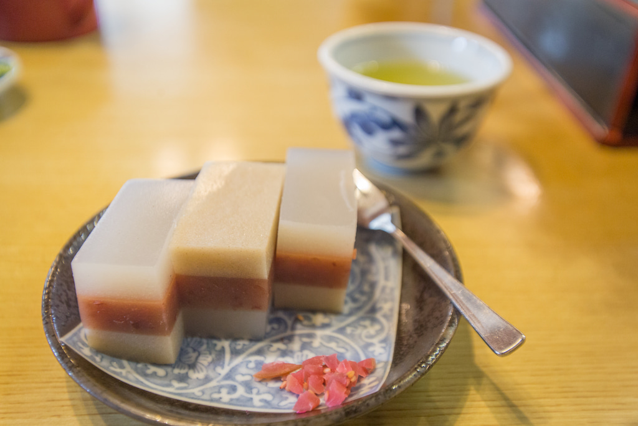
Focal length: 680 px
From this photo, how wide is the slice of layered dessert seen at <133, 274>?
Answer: ~3.4 centimeters
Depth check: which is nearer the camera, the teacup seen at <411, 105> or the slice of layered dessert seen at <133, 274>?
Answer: The slice of layered dessert
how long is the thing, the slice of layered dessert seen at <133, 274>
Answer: ~6.0 centimeters
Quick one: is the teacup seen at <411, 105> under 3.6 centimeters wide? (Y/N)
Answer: N
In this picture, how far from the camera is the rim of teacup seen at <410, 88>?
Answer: ~29.5 centimeters
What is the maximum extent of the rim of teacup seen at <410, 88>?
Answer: ~9.1 centimeters
